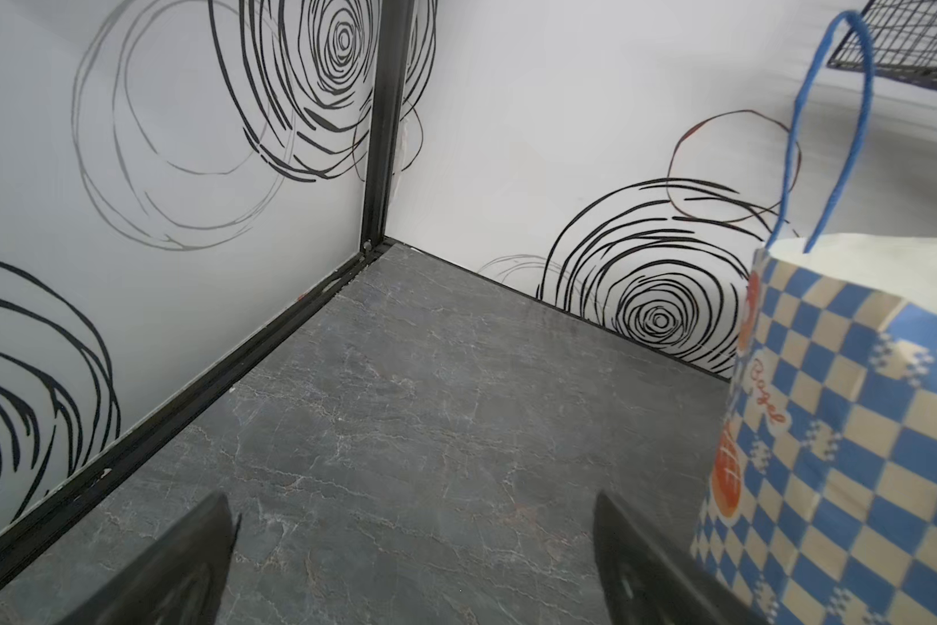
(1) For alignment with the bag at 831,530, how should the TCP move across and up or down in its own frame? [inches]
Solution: Right: 5.9 in and down: 1.8 in
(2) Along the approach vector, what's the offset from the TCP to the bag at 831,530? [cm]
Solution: 2.2 cm
